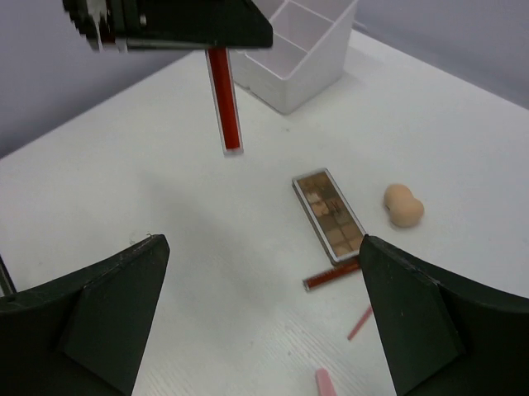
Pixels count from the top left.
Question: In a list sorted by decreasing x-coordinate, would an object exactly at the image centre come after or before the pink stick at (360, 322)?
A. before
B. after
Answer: B.

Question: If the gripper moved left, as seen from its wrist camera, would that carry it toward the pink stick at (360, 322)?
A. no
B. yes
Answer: A.

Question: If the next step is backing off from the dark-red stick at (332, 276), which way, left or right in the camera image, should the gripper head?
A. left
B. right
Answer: A.

